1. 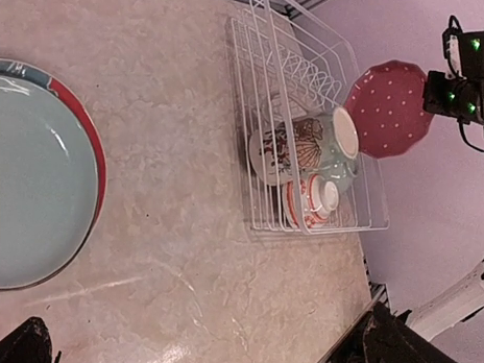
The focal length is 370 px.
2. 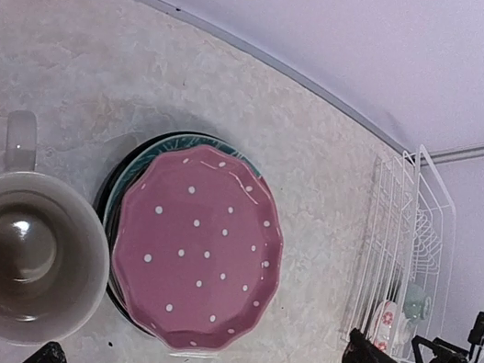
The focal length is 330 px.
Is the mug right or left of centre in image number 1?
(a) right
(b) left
a
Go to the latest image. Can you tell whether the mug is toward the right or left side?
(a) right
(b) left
b
